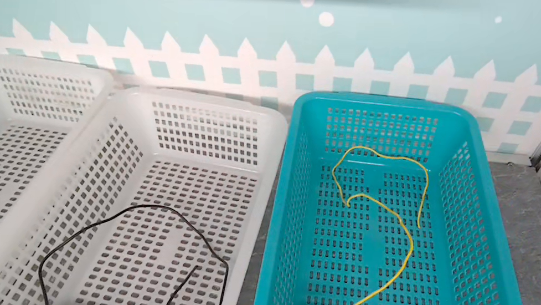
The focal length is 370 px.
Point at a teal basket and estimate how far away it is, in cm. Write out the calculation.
Location: (502, 264)
Opposite edges: (270, 227), (512, 264)
Apparent span = √((512 - 270)² + (264 - 227)²) = 245 px
Actual span ≈ 26.7 cm
Depth = focal length × actual span / apparent span = 370 × 26.7 / 245 = 40.3 cm
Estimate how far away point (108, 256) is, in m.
0.503
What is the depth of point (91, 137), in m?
0.503
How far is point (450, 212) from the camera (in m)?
0.533
